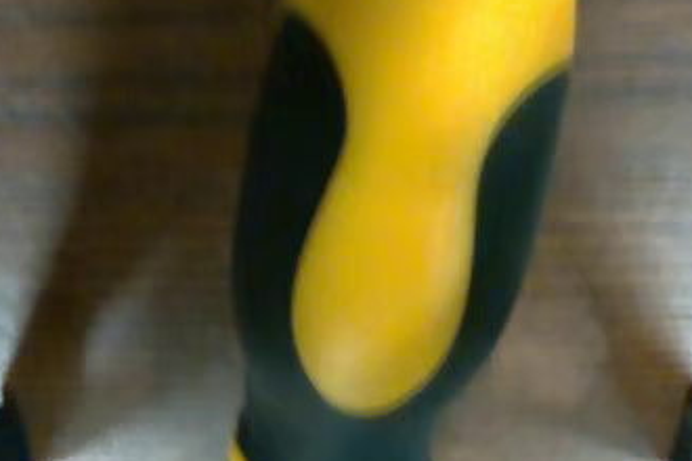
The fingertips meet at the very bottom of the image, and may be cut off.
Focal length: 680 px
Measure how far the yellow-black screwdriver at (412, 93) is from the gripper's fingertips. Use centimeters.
6.1 cm
